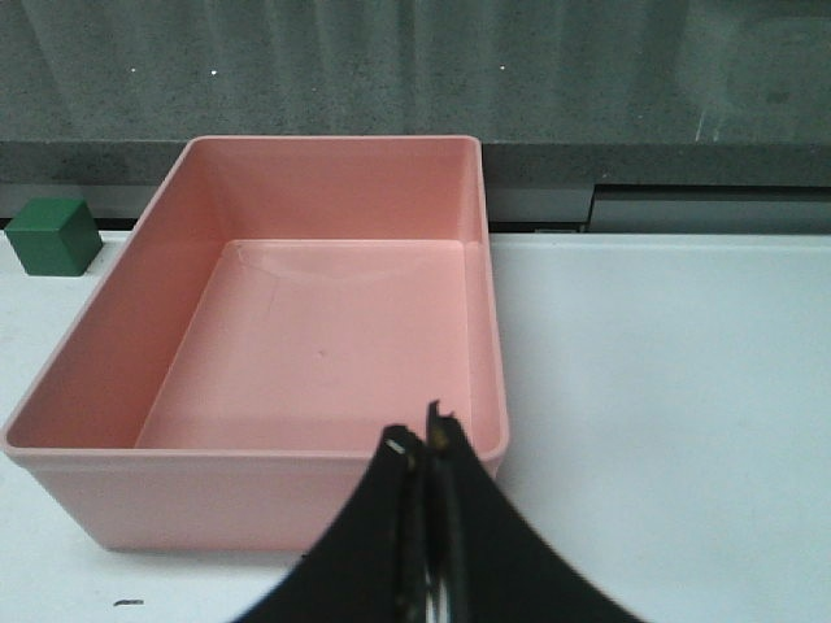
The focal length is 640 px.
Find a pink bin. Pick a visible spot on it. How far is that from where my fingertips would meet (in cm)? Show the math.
Where the fingertips would meet: at (427, 471), depth ≈ 11.7 cm
Pink bin: at (261, 454), depth ≈ 29.2 cm
Ahead = object depth - fingertip depth = 29.2 - 11.7 = 17.5 cm
Right of the fingertips ≈ -7.1 cm
Down from the fingertips ≈ 4.0 cm
Total distance = √(ahead² + right² + down²) = √(17.5² + (-7.1)² + 4.0²) = 19.3 cm
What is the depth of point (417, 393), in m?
0.445
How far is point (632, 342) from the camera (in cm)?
48.5
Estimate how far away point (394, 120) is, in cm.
56.8
